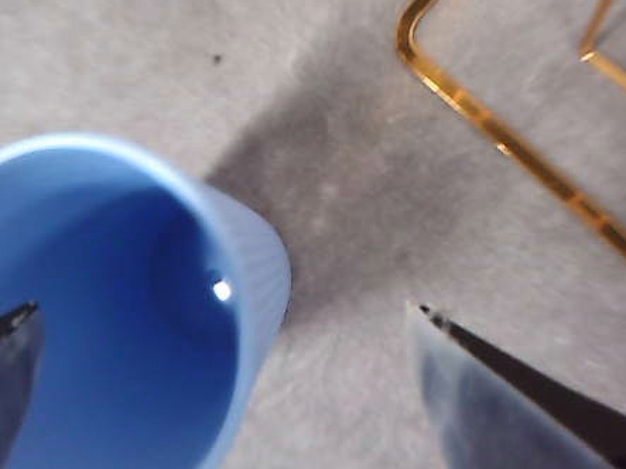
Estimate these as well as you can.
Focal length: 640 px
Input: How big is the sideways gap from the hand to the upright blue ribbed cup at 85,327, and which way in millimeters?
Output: 46 mm left
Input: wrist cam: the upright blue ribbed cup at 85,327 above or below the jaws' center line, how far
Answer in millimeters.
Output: 36 mm down
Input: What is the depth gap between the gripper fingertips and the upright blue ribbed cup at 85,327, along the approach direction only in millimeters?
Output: 53 mm
